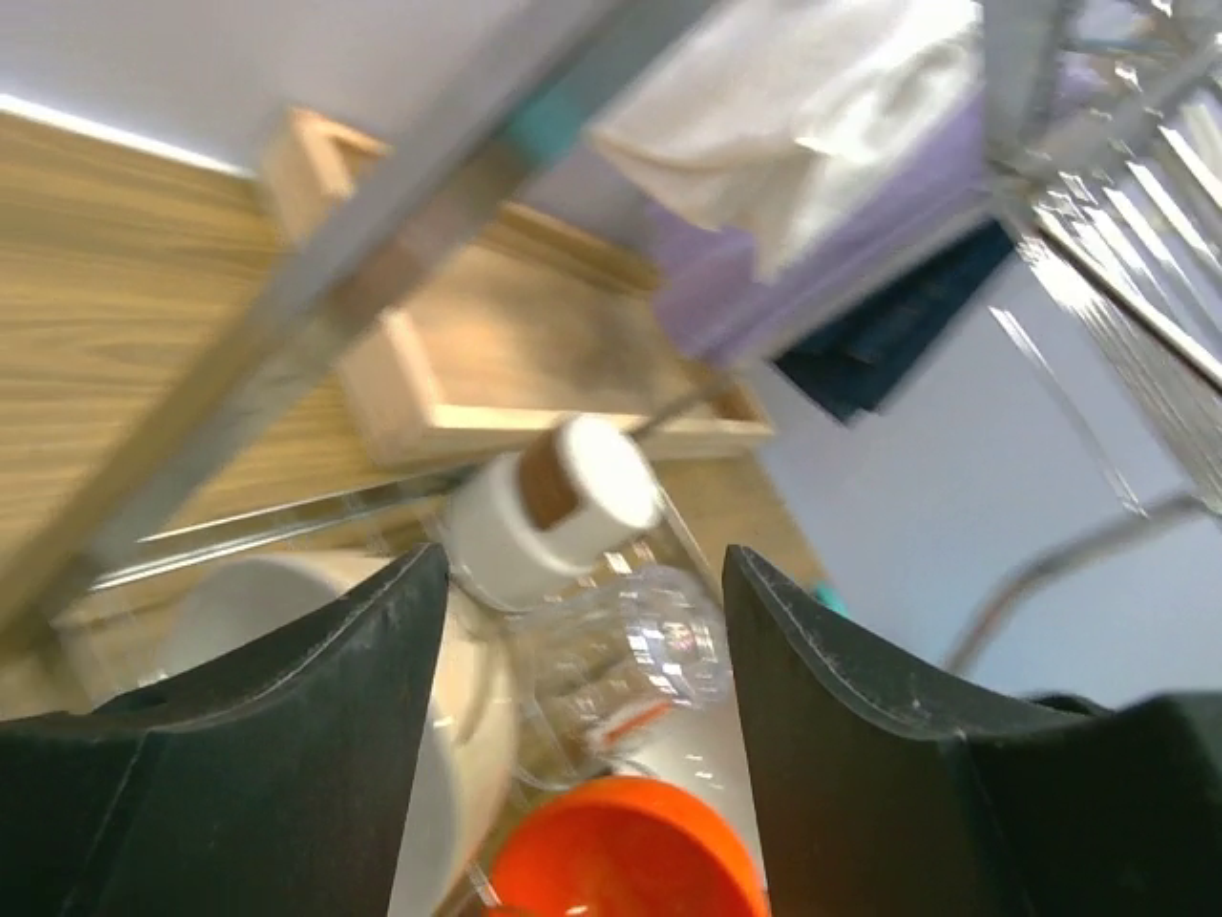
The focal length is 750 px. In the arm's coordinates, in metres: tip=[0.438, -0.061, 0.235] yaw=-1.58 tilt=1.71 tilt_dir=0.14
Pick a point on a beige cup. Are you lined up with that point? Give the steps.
Beige cup: pixel (252, 597)
Where the gripper would land, going straight down: (118, 887)
Offset right in the picture ≈ -0.028 m (measured parallel to the ground, though from here the point appears right of the landing spot)
Offset up in the picture ≈ 0.040 m
Picture right, in the arm's axes = (cos(yaw), sin(yaw)) = (cos(-1.58), sin(-1.58)) = (-0.009, -1.000)
Picture up, in the arm's axes = (-sin(yaw), cos(yaw)) = (1.000, -0.009)
Move = offset right × picture right + offset up × picture up = -0.028 × (-0.009, -1.000) + 0.040 × (1.000, -0.009) = (0.040, 0.028) m
New position = tip + move = (0.438, -0.061) + (0.040, 0.028) = (0.478, -0.033) m
Distance to move = √(0.040² + 0.028²) = 0.049 m
Lined up (within 0.02 m)? 0.049 ≥ 0.02, so no
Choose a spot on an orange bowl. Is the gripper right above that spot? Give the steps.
Orange bowl: pixel (625, 845)
Where the gripper would land, going straight down: (118, 887)
Offset right in the picture ≈ 0.144 m
Offset up in the picture ≈ 0.032 m
Picture right, in the arm's axes = (cos(yaw), sin(yaw)) = (cos(-1.58), sin(-1.58)) = (-0.009, -1.000)
Picture up, in the arm's axes = (-sin(yaw), cos(yaw)) = (1.000, -0.009)
Move = offset right × picture right + offset up × picture up = 0.144 × (-0.009, -1.000) + 0.032 × (1.000, -0.009) = (0.031, -0.144) m
New position = tip + move = (0.438, -0.061) + (0.031, -0.144) = (0.469, -0.205) m
Distance to move = √(0.031² + (-0.144)²) = 0.147 m
Lined up (within 0.02 m)? 0.147 ≥ 0.02, so no
